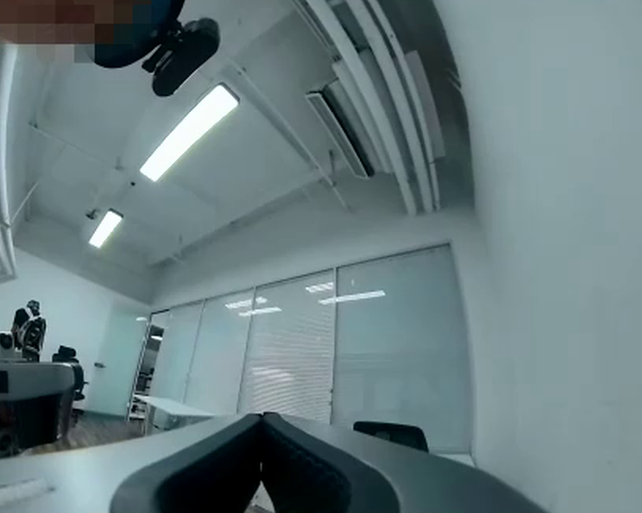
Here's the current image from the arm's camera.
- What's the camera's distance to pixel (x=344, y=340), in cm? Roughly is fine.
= 208
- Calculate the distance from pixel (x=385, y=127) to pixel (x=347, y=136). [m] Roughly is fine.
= 0.32
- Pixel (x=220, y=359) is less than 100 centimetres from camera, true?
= no
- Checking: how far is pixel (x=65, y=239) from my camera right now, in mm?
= 2755
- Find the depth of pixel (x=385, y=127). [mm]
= 1735
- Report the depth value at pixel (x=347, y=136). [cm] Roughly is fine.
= 192
